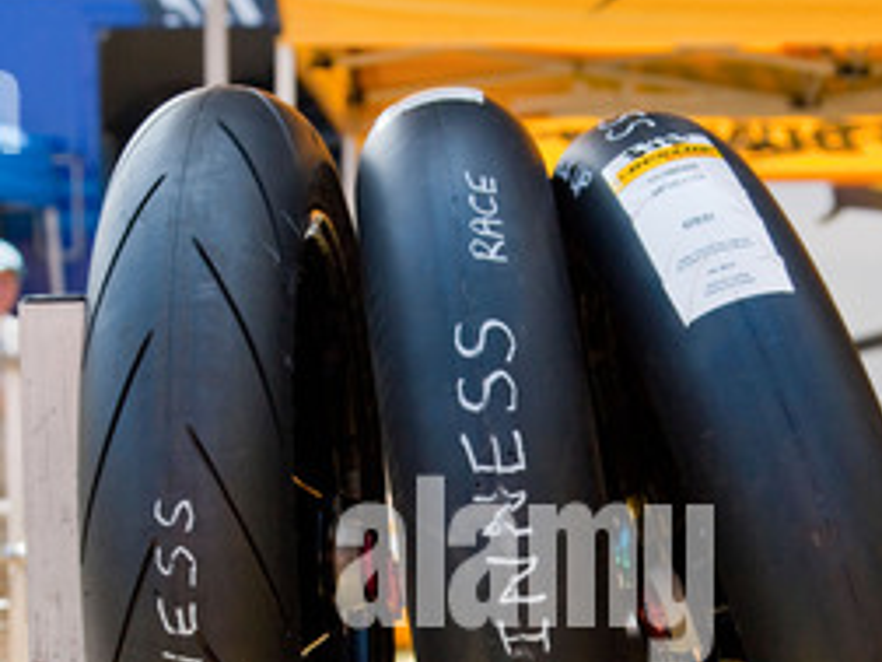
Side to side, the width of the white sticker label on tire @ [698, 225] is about 0.08 m.
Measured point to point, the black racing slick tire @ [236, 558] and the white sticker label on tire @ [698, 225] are 0.38 m apart.
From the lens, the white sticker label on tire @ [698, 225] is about 1.71 m away.
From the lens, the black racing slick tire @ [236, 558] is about 1.60 m away.
